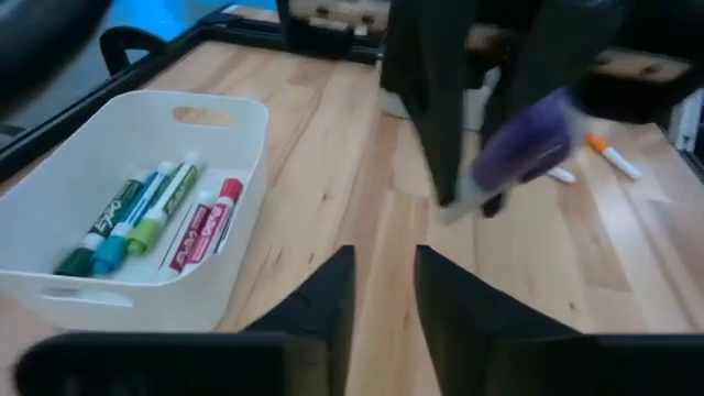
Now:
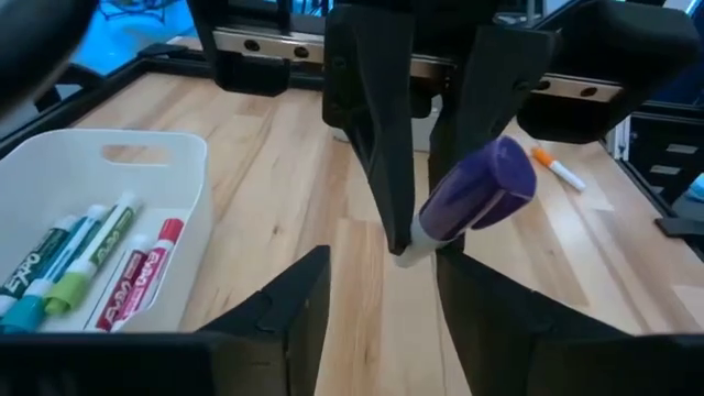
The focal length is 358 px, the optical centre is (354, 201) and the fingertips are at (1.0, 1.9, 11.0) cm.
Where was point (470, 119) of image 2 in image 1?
[525, 88]
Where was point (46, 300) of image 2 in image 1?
[128, 241]
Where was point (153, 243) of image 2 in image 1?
[215, 199]
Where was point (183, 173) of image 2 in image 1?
[244, 136]
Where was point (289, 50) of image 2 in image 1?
[356, 15]
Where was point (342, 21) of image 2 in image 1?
out of view
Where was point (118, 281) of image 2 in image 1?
[186, 230]
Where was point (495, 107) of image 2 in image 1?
[551, 76]
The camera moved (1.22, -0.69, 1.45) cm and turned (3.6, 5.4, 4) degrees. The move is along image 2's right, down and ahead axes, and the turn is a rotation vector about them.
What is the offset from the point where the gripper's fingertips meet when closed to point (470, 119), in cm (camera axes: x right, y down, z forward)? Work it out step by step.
Same point in image 1: (525, 88)
Lens distortion: too large to triangulate
Depth by eye ≈ 12.9 cm
Right of the camera = (x - centre x) · depth / focal length = (470 - 354) · 12.9 / 358 = 4.2 cm
Down from the camera = (y - centre y) · depth / focal length = (119 - 201) · 12.9 / 358 = -3.0 cm
Offset = (right, down, depth) - fingertips = (4.2, -3.0, 12.9) - (1.0, 1.9, 11.0) = (3.2, -4.9, 1.9) cm
Between the fingers? no
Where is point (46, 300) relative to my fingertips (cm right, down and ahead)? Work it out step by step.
Same point in image 1: (128, 241)
Lens distortion: small
With the camera's turn undone = (128, 241) rotated by (-3.6, -5.4, -4) degrees = (79, 286)
Shift in x = 79 - 46 = 33 px
Pixels from centre = 79 - 354 = -275 px
Depth = (focal length · move right - pixels from centre · move ahead) / shift = (358 · 1.22 - (-275) · 1.45) / 33 = (436.76 - (-398.75)) / 33 = 835.51 / 33 = 25.3 cm
Right of the camera ≈ -22.1 cm
Down from the camera ≈ 7.1 cm
Offset = (right, down, depth) - fingertips = (-22.1, 7.1, 25.3) - (1.0, 1.9, 11.0) = (-23.1, 5.2, 14.3) cm
Between the fingers? no
